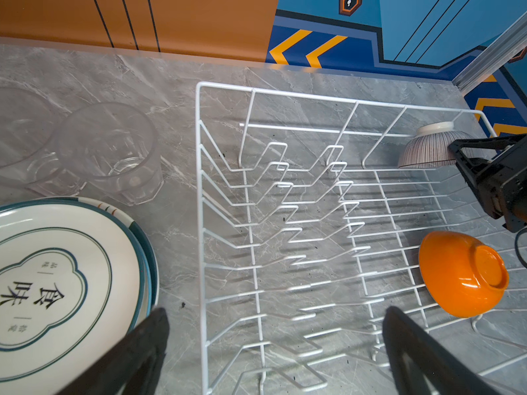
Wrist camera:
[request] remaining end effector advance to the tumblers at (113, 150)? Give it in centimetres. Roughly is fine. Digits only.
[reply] 23
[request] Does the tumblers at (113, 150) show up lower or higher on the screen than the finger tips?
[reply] higher
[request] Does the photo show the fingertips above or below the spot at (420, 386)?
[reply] above
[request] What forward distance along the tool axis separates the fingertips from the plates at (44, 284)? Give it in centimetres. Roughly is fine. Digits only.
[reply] 9
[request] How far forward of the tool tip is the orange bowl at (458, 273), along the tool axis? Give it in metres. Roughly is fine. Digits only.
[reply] 0.15
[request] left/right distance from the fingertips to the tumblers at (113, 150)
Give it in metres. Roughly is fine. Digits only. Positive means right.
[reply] -0.22
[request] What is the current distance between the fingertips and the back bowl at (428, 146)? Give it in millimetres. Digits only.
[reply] 330
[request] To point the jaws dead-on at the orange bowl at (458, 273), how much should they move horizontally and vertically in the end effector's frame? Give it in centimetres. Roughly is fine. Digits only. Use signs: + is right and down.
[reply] (24, 13)
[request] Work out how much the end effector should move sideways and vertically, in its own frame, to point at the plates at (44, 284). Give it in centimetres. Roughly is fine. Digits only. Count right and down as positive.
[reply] (-21, 7)
